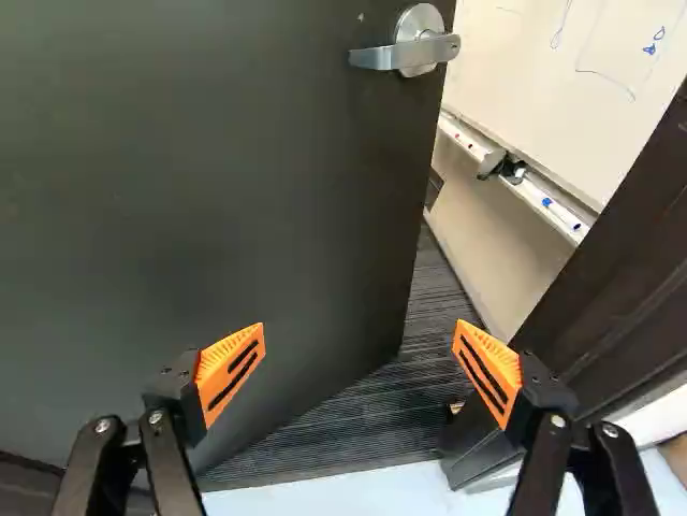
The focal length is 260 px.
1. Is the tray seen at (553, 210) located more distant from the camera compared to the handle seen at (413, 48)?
yes
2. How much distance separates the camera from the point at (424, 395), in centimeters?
94.6 cm
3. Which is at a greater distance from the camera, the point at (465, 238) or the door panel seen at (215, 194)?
the point at (465, 238)
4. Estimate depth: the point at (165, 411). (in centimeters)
10.3 cm
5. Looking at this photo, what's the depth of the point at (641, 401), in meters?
0.239 m
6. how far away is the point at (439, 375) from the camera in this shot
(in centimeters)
99.3 cm
